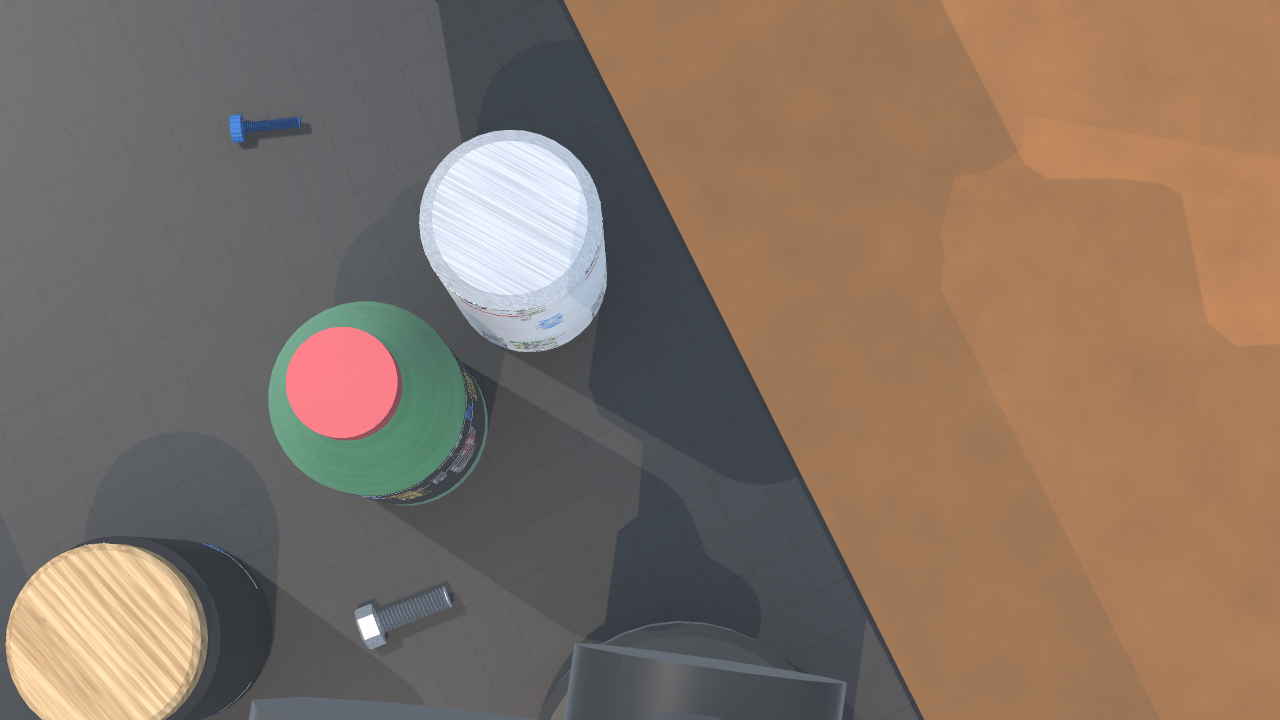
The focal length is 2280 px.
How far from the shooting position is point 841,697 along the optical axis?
656 mm

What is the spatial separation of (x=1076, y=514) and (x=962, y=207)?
0.216m

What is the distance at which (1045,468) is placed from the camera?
1.497 m

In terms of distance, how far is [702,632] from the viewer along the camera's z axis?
745mm

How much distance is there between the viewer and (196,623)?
657mm

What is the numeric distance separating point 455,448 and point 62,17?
23.5 cm

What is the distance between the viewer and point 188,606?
2.155ft

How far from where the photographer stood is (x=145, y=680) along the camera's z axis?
0.655 m

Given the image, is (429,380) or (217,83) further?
(217,83)

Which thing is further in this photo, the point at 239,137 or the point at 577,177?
the point at 239,137

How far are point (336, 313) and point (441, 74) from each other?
6.43 inches

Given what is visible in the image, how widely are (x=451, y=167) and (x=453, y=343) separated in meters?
0.140

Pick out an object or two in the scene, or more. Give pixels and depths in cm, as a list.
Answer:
- can (517,238): 65.5 cm
- jar (138,631): 65.6 cm

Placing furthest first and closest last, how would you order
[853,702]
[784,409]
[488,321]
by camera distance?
[784,409], [853,702], [488,321]

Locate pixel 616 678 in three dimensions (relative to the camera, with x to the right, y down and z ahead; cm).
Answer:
(-0.7, 8.9, 63.4)

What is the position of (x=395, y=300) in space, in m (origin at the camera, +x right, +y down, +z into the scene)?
(-0.085, -0.021, 0.789)

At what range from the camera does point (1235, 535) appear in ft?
4.898

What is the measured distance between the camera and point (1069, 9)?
1.525 metres
